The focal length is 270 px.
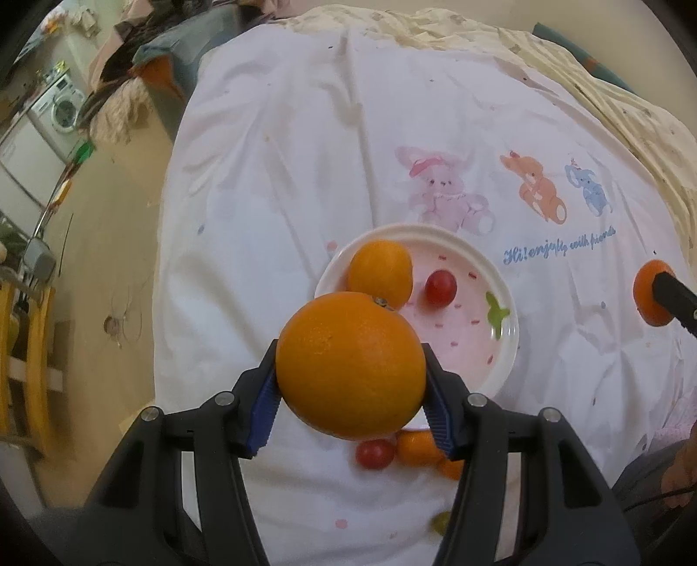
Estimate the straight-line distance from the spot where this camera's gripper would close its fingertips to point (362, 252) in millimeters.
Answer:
114

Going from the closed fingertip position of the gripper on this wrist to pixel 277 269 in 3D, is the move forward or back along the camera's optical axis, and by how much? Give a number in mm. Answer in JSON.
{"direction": "forward", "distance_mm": 120}

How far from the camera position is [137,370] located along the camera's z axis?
660 millimetres

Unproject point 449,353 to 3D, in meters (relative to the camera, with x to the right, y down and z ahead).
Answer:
(0.096, 0.071, 0.242)

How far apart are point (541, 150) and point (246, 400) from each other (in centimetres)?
54.5

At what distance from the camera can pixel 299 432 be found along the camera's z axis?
19.7 centimetres

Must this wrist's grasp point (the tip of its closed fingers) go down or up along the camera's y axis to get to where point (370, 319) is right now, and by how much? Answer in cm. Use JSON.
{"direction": "up", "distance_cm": 2.2}

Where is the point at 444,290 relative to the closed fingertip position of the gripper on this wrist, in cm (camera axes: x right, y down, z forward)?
(9.0, -2.4, 11.6)

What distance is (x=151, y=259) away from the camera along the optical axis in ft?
2.638

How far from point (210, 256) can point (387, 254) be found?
16.3 cm

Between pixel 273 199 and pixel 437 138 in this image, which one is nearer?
pixel 273 199

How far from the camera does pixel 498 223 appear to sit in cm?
29.5

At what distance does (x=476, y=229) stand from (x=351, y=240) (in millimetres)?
152

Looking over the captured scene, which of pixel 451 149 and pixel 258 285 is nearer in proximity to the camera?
pixel 258 285

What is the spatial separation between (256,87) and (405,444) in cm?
53.7

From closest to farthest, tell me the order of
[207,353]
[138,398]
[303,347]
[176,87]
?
1. [303,347]
2. [207,353]
3. [176,87]
4. [138,398]

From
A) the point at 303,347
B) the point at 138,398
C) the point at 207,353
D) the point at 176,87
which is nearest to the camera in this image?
the point at 303,347

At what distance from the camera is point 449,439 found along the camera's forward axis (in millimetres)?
63

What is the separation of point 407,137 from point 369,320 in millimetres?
351

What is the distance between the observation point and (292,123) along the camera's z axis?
337 mm

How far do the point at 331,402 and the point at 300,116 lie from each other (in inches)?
15.66

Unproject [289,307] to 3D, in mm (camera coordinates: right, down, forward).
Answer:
(-56, 25, 238)

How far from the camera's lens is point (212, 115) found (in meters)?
0.294

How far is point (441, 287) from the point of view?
0.810 feet

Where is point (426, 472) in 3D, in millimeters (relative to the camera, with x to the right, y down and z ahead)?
(69, 176, 191)

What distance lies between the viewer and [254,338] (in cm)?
21.6

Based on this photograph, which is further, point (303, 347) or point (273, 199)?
point (273, 199)
